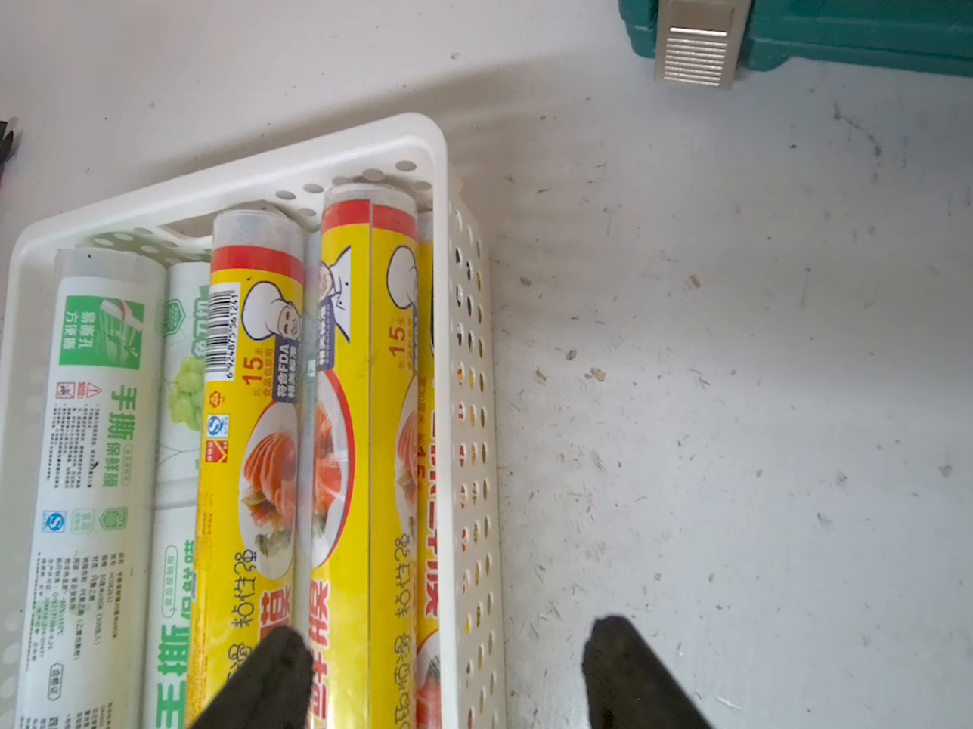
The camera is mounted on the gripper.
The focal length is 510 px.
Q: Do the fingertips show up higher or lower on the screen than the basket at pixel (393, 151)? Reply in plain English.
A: In the image, the fingertips appear lower than the basket at pixel (393, 151).
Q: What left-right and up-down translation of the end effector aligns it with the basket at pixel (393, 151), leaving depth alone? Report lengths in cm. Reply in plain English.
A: Jog 1.7 centimeters to the left and 7.1 centimeters up.
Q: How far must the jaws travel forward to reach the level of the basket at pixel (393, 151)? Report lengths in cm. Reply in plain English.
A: I'd say 14.3 centimeters.
